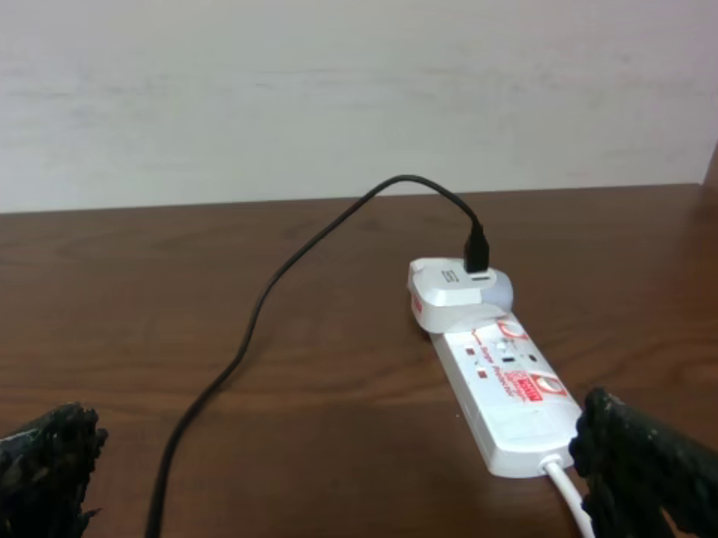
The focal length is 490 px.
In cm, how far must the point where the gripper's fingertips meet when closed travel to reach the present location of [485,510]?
20.8

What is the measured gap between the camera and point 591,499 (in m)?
0.092

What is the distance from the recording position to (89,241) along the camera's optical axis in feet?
1.722

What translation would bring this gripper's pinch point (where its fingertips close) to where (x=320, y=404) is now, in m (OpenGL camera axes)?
(-0.019, -0.057, -0.231)

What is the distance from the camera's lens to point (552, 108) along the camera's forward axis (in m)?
0.615

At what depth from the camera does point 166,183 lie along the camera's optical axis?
585 millimetres

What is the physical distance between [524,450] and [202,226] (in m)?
0.426

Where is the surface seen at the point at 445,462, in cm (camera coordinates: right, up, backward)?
(5.0, -11.4, -28.9)

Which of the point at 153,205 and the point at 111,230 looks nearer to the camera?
the point at 111,230

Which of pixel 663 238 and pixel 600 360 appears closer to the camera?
pixel 600 360

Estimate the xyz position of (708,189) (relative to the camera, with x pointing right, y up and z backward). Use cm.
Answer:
(45.9, 10.6, -67.0)

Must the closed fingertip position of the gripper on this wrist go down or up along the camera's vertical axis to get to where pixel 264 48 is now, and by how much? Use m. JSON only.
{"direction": "up", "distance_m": 0.279}

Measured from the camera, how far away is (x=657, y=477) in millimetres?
74

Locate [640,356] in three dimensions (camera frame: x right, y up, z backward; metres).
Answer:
(0.209, -0.065, -0.376)

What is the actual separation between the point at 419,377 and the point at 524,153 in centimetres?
40.4

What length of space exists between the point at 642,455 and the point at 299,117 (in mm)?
549

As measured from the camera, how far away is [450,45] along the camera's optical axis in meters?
0.559

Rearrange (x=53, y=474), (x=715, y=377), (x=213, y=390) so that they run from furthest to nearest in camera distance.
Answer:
(x=715, y=377), (x=213, y=390), (x=53, y=474)

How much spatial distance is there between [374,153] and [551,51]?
234 millimetres

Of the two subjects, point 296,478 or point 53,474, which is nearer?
point 53,474

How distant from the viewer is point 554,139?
63.6 cm

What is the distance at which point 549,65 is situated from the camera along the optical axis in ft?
1.925

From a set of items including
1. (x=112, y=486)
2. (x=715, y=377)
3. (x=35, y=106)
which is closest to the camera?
(x=112, y=486)

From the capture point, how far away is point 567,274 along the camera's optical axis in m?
0.476

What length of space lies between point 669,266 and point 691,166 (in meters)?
0.281

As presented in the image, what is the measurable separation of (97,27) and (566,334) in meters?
0.546

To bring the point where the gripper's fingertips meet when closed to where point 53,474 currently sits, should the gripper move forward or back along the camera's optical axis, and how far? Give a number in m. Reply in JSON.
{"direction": "back", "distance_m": 0.020}
